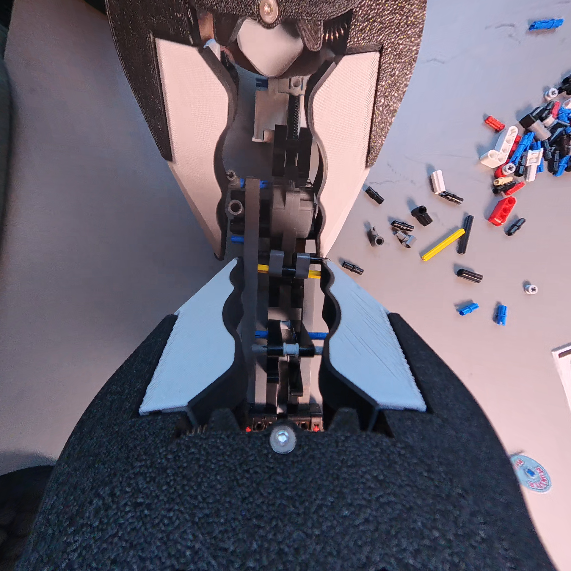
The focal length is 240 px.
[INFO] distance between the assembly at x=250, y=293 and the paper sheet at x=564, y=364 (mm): 261
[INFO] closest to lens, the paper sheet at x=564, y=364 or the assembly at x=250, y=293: assembly
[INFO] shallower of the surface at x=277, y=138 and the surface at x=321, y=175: surface at x=321, y=175
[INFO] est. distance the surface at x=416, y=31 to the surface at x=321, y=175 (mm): 57
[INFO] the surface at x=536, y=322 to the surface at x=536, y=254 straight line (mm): 56
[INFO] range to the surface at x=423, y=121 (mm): 190
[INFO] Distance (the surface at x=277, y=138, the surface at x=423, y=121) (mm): 127
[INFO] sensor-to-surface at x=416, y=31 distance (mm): 81
